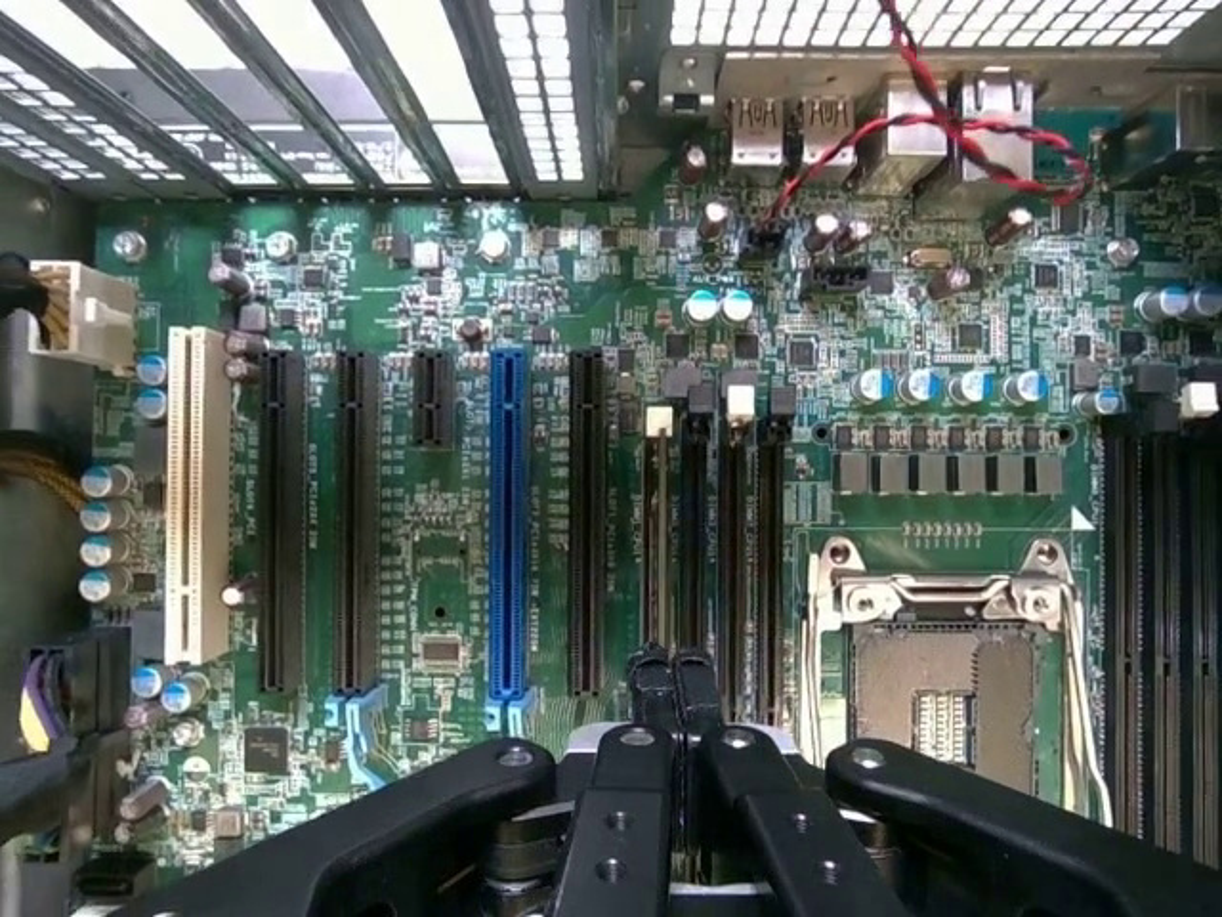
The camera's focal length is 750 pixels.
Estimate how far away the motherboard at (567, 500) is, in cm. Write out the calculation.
Physical size: about 27.1 cm
Edge pixels: (88, 531), (1102, 466)
Apparent size = sqrt((1102 - 88)^2 + (531 - 466)^2) = 1016 px
Depth = focal length * physical size / apparent size = 750 * 27.1 / 1016 = 20.0 cm
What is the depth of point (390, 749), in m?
0.202
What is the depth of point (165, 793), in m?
0.202
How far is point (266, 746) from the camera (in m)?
0.202
